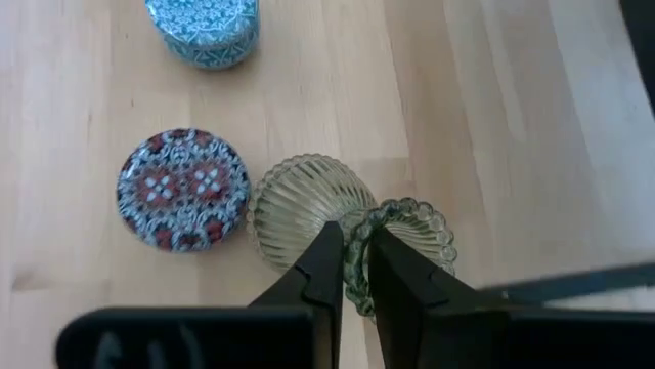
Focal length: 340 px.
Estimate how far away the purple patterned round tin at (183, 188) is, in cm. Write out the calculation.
Physical size ≈ 6.1 cm
Edge pixels: (183, 129), (183, 251)
Apparent size = 251 - 129 = 122 px
Depth = focal length * physical size / apparent size = 340 * 6.1 / 122 = 17.0 cm
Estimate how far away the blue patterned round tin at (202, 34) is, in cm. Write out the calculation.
Physical size ≈ 5.4 cm
Edge pixels: (162, 34), (258, 34)
Apparent size = 258 - 162 = 96 px
Depth = focal length * physical size / apparent size = 340 * 5.4 / 96 = 19.1 cm
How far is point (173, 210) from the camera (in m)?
0.159
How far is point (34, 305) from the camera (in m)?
0.177
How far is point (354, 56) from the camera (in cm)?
23.8
